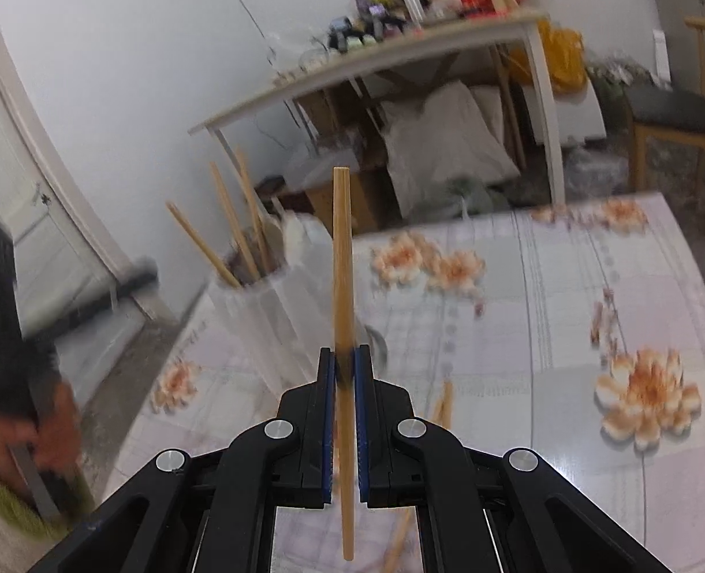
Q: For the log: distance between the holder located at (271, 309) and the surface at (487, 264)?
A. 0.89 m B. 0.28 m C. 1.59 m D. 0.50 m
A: B. 0.28 m
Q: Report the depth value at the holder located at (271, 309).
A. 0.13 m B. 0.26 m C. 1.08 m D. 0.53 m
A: B. 0.26 m
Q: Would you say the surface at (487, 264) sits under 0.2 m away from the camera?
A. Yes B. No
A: B. No
